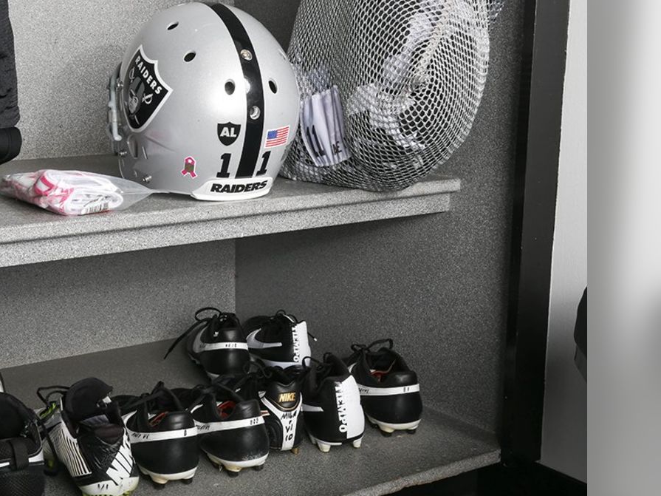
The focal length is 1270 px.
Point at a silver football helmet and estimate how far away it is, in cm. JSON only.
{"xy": [202, 105], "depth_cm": 163.4}
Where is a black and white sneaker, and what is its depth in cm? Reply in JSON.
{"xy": [89, 440], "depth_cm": 162.0}
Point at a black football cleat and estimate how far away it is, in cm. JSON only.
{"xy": [2, 458], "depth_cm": 155.8}
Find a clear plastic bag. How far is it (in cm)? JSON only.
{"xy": [72, 191], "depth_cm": 156.4}
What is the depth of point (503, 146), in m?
1.782
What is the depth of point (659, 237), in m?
0.706
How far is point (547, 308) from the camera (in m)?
1.799
